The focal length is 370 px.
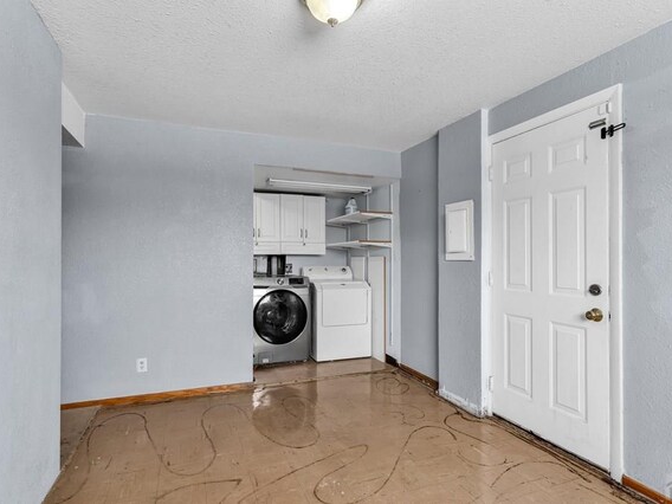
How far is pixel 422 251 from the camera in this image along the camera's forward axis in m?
3.49

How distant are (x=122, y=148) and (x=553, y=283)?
3266 mm

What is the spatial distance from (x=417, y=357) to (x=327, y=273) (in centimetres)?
151

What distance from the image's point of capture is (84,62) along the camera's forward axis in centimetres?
205

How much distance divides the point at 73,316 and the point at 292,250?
2172 millimetres

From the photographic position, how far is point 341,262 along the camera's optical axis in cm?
495

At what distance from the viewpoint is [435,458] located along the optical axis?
2.12 meters

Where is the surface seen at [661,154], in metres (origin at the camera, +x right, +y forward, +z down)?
(1.53, 1.73, -0.46)

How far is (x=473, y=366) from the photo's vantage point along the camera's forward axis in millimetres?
2751

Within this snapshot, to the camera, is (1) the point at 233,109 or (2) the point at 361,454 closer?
(2) the point at 361,454

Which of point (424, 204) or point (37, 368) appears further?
point (424, 204)

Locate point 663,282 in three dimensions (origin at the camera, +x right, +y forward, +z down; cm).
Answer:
(153, 172, 14)

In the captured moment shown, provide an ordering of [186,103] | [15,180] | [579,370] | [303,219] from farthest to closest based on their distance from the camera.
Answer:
[303,219] > [186,103] > [579,370] > [15,180]

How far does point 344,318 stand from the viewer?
4145mm

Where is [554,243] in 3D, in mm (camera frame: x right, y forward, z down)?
(1321, 2221, -54)

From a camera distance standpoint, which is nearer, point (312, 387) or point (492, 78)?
point (492, 78)

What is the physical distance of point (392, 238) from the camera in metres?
3.92

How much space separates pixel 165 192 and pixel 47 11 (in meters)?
1.51

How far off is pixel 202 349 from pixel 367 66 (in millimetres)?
2509

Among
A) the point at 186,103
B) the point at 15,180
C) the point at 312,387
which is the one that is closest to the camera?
the point at 15,180

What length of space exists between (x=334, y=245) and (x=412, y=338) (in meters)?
1.41

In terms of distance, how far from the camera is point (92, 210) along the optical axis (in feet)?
9.30

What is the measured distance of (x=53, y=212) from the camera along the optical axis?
1797 millimetres
